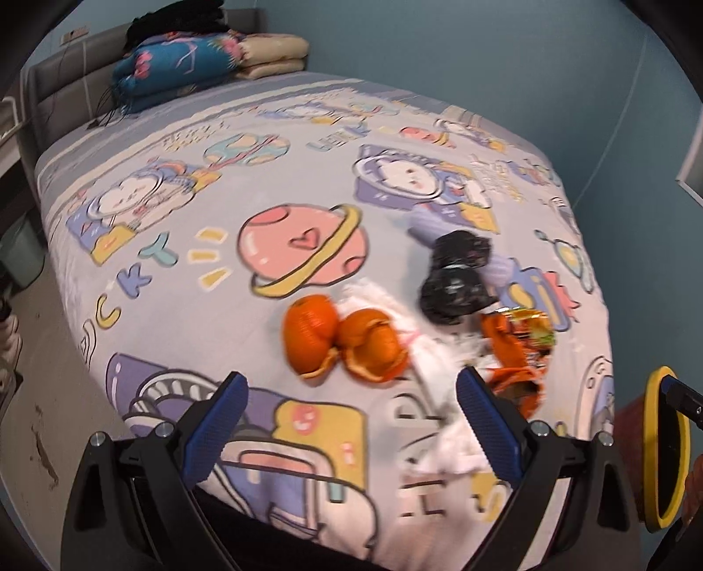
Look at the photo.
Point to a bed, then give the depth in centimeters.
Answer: (185, 281), 24 centimetres
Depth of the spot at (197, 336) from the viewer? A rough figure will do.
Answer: Approximately 21 centimetres.
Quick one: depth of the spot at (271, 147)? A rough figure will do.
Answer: Roughly 47 centimetres.
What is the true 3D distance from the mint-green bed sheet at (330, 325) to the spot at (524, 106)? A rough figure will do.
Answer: The camera can't see the mint-green bed sheet from here.
